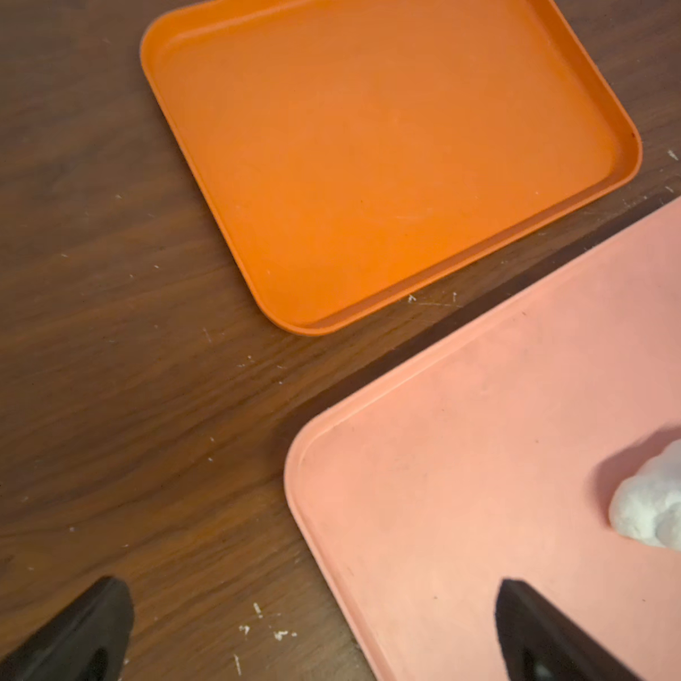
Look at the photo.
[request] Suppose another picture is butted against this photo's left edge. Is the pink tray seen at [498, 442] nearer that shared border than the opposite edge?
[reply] no
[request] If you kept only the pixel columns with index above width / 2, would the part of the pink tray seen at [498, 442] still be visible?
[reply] yes
